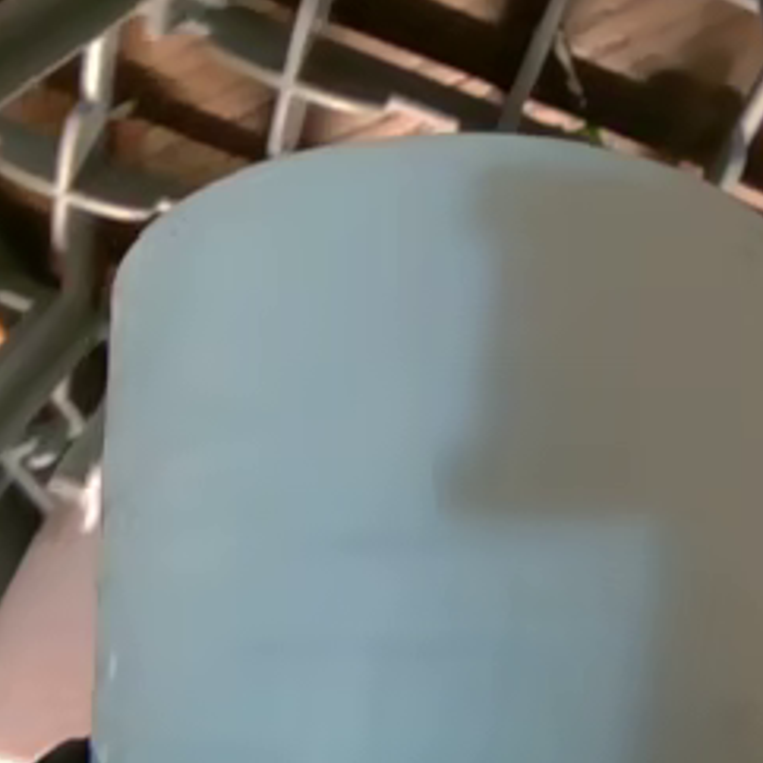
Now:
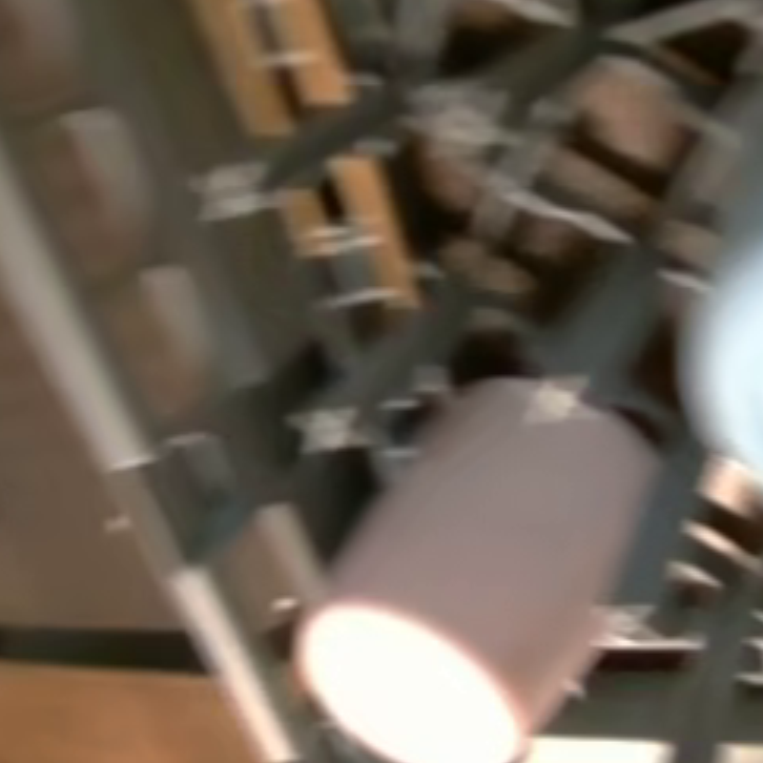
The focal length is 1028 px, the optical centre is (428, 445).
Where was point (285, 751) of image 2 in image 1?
out of view
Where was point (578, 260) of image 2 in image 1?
hidden
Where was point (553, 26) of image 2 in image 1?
out of view
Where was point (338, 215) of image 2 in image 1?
out of view
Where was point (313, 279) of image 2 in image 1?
out of view
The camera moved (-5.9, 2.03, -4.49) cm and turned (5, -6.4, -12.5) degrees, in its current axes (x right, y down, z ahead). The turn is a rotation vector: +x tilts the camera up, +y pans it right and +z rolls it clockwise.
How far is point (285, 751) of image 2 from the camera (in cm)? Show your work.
Match in image 1: out of view, so can't triangulate
Depth by eye: about 27.7 cm
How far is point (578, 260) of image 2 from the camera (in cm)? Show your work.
Match in image 1: hidden, so can't triangulate
Depth by eye: about 27.4 cm
